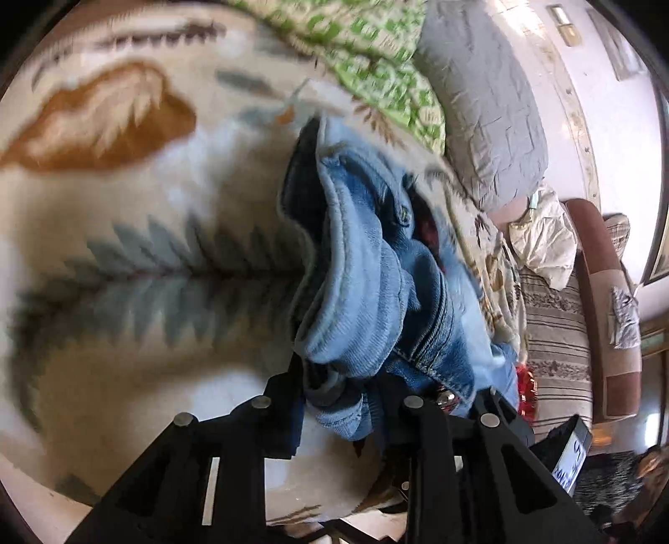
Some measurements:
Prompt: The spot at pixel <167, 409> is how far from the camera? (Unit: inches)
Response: 3.6in

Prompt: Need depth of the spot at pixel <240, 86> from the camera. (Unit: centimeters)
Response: 16.2cm

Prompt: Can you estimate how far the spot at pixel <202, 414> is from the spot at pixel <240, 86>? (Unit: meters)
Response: 0.244m

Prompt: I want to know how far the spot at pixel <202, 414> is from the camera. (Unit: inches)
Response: 4.1in

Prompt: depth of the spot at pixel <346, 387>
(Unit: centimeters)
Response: 10.1cm

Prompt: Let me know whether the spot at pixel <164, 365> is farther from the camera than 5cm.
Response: Yes

